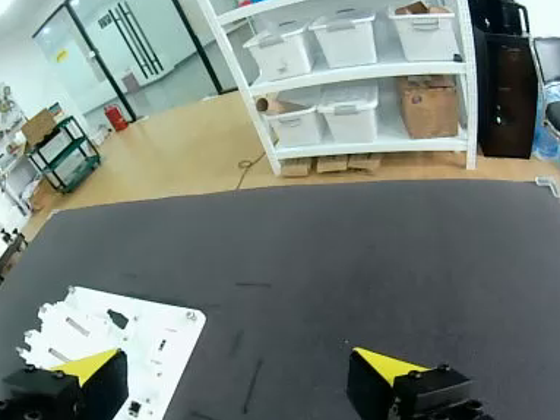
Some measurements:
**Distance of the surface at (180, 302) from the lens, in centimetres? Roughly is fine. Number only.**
37

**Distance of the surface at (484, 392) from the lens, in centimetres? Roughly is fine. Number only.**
19

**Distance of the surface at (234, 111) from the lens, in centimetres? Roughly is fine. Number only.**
263

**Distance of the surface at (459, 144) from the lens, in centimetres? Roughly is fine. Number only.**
127

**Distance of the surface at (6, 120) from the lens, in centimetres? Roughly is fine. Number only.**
245

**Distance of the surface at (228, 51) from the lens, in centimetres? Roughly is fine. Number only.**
132

